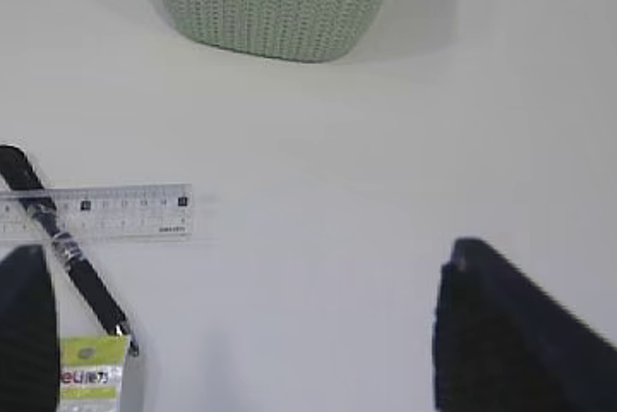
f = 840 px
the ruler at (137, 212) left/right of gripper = Left.
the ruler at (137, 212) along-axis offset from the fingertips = 278 mm.
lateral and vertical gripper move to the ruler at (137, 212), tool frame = Left by 50 mm, down by 169 mm.
